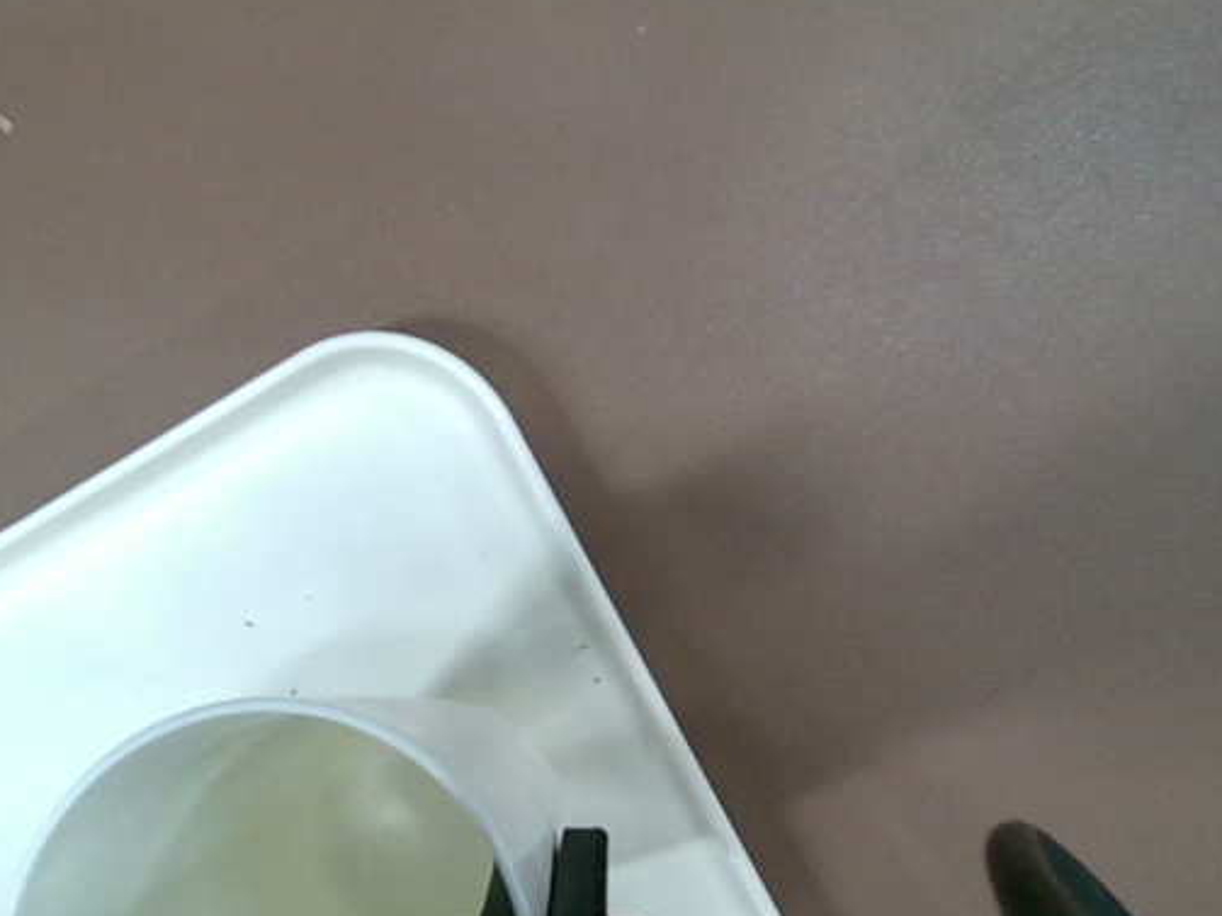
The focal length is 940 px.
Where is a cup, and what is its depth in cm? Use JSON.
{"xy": [256, 834], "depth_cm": 17.1}
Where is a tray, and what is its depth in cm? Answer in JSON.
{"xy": [348, 530], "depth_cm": 21.1}
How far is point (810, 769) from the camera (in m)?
0.211
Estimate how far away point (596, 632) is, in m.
0.208
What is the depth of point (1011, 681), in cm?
20.3
